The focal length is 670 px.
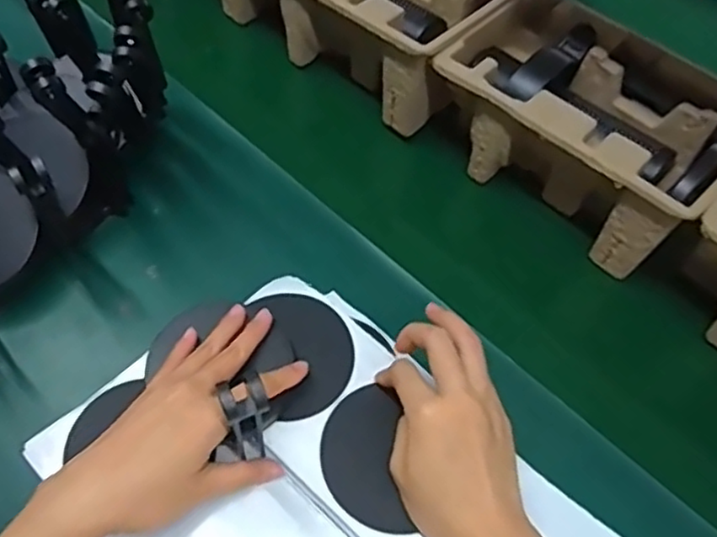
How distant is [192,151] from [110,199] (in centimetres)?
8.1

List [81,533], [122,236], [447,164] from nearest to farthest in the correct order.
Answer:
[81,533] → [122,236] → [447,164]

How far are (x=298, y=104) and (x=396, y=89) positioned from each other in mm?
142

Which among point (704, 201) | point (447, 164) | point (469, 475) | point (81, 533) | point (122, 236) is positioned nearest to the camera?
point (81, 533)

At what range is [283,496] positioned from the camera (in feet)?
1.373

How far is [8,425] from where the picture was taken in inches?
18.48

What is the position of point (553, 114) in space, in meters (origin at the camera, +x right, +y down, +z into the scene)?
(0.143, -0.115, 0.508)

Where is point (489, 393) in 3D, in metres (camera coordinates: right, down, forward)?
(0.077, 0.075, 0.414)

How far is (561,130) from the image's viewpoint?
1.642 ft

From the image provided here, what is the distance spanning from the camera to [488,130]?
0.552m

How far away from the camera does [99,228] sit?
53.9cm

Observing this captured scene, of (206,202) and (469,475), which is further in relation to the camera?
(206,202)

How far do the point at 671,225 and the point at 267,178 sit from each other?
1.013 ft

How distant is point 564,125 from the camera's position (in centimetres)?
50.3

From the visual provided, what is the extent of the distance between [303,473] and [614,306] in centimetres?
31.9

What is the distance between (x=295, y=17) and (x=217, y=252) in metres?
0.247

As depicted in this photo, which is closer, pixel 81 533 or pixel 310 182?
pixel 81 533

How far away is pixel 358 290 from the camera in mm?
530

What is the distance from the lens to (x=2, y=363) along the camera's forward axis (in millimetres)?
481

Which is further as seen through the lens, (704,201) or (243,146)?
(243,146)

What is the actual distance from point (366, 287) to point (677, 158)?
0.860 feet

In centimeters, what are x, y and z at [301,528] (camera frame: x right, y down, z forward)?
(-3.6, 15.8, 41.1)

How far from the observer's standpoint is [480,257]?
65.9cm
